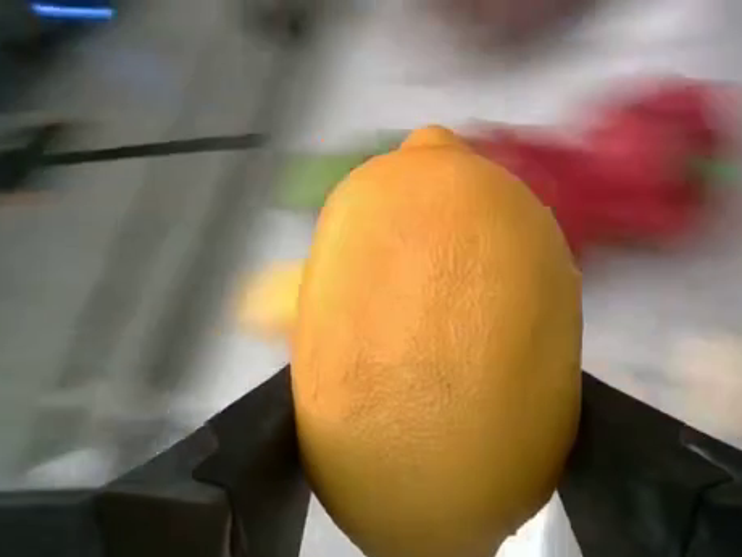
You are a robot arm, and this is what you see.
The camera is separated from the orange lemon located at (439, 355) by 3 in.
